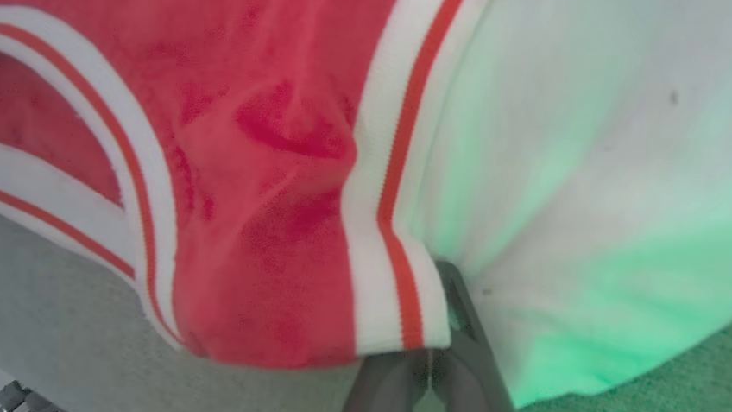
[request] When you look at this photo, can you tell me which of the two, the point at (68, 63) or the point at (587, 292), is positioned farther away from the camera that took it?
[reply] The more distant is the point at (68, 63).
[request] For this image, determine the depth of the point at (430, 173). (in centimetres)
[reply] 8.5 cm, roughly.
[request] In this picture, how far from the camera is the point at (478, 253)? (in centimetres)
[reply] About 8.3 cm.
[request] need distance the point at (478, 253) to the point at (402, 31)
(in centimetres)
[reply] Around 4.6 cm.
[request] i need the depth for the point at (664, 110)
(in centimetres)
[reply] Approximately 6.7 cm.
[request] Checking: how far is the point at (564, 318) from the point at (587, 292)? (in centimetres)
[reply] Looks like 0.6 cm.
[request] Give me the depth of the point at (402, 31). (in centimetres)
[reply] About 8.0 cm from the camera.
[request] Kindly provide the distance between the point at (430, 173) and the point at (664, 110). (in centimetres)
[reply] About 4.3 cm, straight-line.
